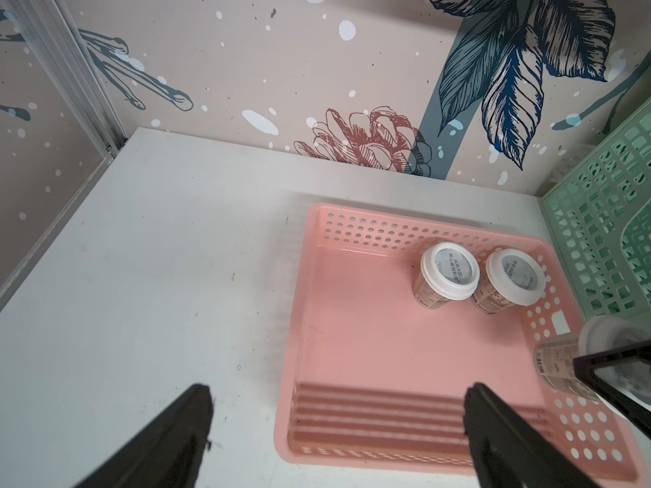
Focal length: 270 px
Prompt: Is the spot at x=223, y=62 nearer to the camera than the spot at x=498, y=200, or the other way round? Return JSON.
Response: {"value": "spot at x=223, y=62"}

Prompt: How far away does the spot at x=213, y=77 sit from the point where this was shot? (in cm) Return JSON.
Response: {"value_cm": 44.0}

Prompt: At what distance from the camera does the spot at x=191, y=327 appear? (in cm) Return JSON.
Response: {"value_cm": 34.4}

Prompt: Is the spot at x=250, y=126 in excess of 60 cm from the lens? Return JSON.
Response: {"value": false}

